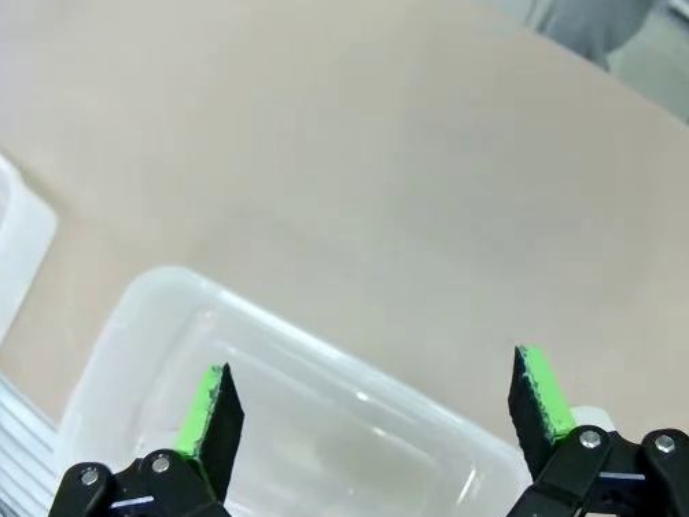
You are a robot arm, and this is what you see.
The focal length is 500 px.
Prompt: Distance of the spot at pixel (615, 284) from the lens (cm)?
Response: 42.2 cm

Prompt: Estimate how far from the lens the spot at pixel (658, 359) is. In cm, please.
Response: 40.7 cm

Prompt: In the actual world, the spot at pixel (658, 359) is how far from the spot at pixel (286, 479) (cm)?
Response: 36.4 cm

